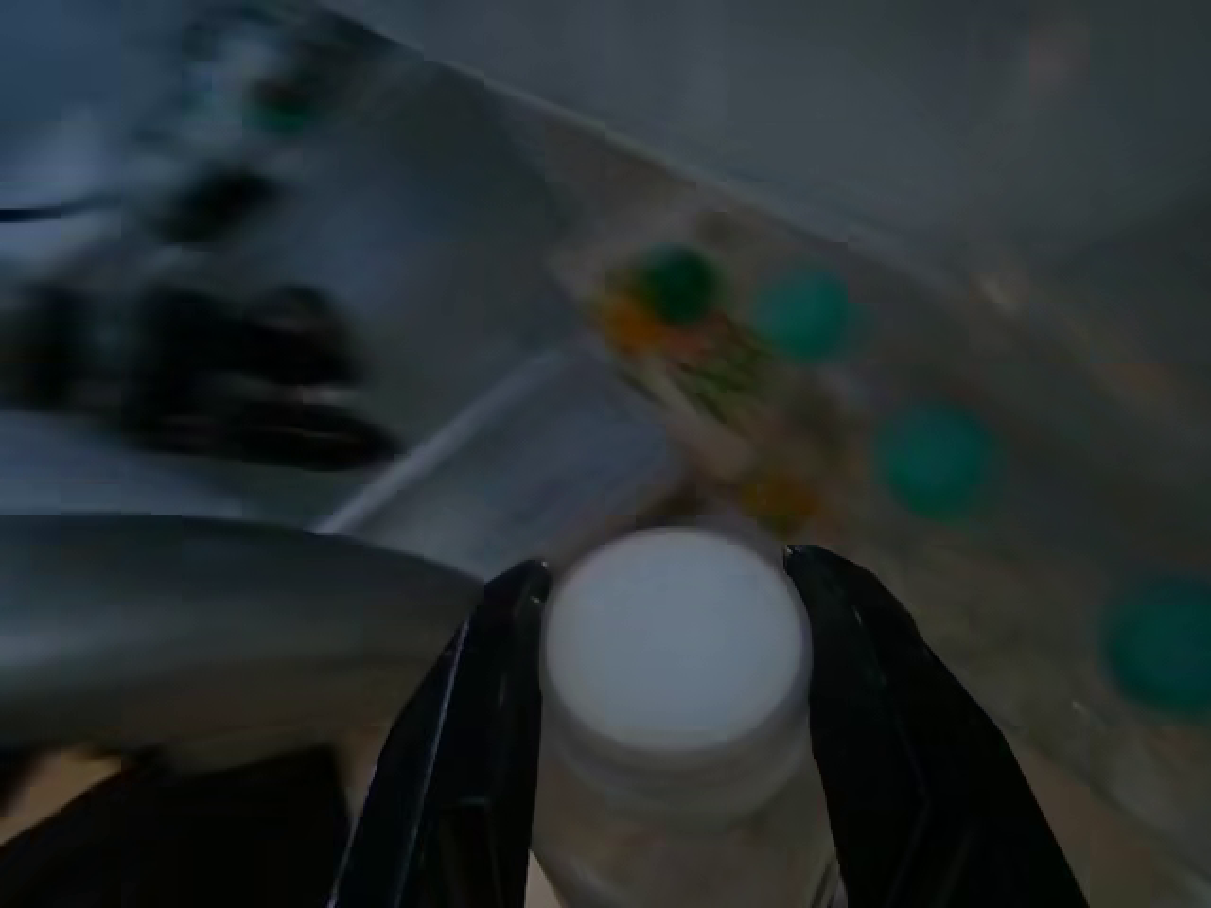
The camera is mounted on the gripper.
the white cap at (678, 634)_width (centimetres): 3.0
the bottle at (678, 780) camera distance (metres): 0.085
